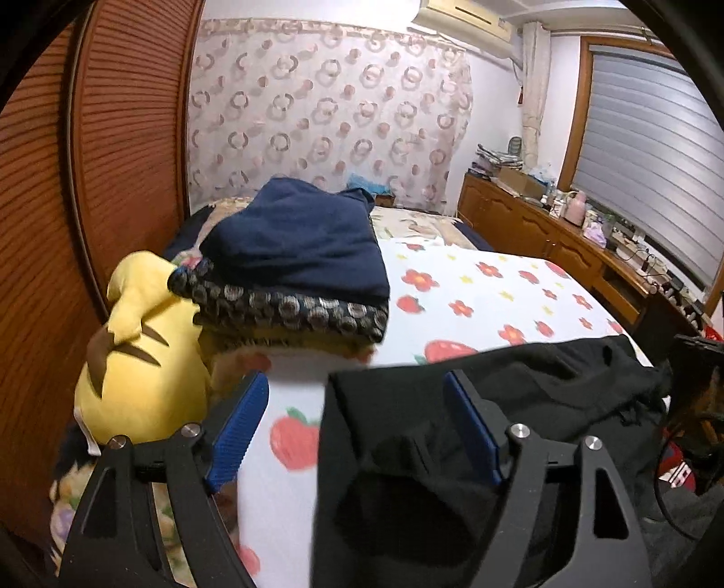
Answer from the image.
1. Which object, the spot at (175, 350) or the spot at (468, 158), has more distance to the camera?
spot at (468, 158)
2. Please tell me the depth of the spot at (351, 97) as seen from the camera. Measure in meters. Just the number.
1.70
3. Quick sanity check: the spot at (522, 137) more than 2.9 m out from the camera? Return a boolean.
False
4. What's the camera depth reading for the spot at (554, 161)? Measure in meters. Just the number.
1.63
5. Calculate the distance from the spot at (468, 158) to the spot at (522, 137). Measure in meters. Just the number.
0.57
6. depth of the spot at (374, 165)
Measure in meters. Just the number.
2.07
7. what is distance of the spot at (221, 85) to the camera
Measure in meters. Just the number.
1.44
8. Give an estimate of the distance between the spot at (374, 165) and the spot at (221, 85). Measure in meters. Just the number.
1.42
